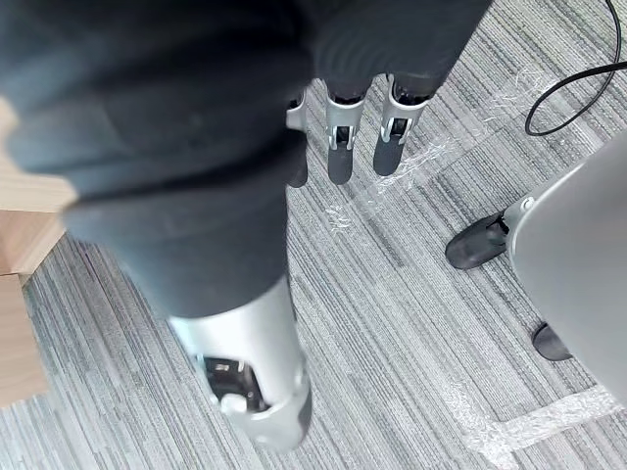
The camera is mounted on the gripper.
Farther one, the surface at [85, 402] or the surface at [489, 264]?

Of the surface at [85, 402] and the surface at [489, 264], the one with the larger depth is the surface at [85, 402].

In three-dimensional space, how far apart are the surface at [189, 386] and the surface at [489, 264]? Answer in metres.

The direct distance between the surface at [189, 386] and the surface at [489, 264] works out to 0.790 m.

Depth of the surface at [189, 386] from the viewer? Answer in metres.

The surface at [189, 386] appears at a camera distance of 0.821 m.

